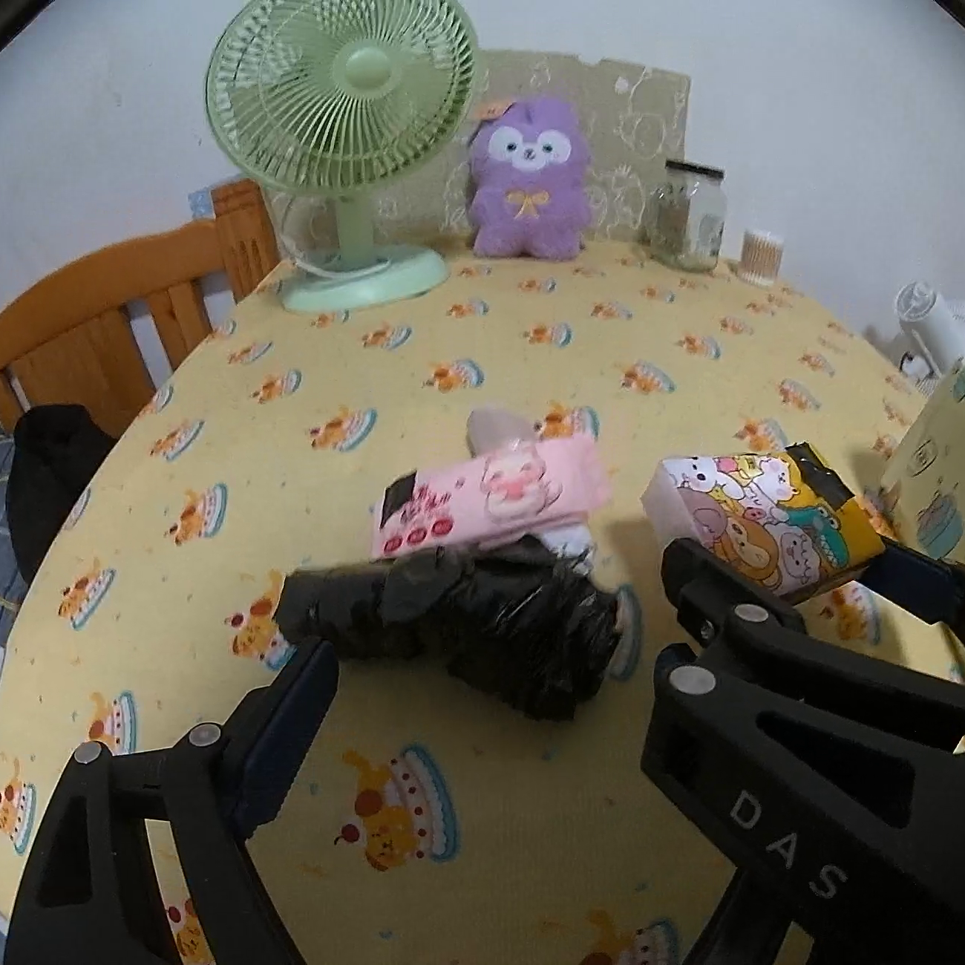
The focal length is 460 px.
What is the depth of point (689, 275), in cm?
43.9
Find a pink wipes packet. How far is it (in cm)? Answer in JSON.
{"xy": [507, 494], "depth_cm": 16.1}
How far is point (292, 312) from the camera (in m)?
0.361
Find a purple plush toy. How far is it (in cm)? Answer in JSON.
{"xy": [531, 159], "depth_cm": 37.9}
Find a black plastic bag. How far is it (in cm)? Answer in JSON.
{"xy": [523, 628], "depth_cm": 11.8}
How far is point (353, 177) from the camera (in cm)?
26.2
